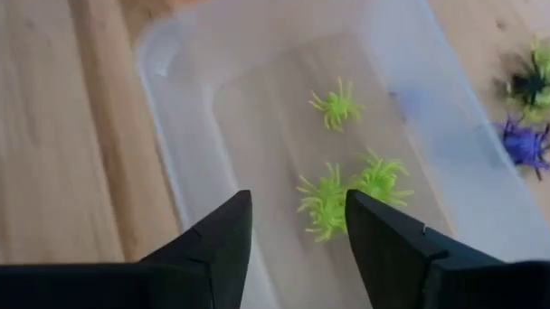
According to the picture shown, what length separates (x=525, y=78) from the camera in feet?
0.539

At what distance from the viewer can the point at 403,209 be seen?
0.554 ft

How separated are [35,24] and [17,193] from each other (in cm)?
14.0

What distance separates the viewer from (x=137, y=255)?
198mm

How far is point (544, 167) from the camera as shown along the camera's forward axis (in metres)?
0.158

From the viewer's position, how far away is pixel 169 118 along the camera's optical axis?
20.6cm

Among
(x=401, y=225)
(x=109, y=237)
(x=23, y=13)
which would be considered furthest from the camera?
(x=23, y=13)

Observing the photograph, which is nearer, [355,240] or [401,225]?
[401,225]

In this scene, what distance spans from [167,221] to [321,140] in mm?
115

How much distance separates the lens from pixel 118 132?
213 mm

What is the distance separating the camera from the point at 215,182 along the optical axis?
193 millimetres

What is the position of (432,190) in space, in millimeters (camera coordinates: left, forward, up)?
(-90, 167, -20)

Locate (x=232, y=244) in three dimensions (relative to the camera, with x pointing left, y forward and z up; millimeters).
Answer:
(11, 73, -22)

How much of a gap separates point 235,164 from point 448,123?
0.131m

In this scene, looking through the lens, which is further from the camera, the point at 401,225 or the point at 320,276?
the point at 320,276

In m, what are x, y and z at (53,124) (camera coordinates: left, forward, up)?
(0.172, 0.226, 0.024)

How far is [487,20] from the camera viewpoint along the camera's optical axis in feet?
0.570

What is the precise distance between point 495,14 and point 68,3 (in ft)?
1.026

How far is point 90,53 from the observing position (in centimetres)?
22.8

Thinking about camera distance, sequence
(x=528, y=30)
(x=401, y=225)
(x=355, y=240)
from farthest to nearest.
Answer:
(x=528, y=30) → (x=355, y=240) → (x=401, y=225)

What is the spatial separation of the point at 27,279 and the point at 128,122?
0.651ft

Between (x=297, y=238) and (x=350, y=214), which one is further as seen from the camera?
(x=297, y=238)
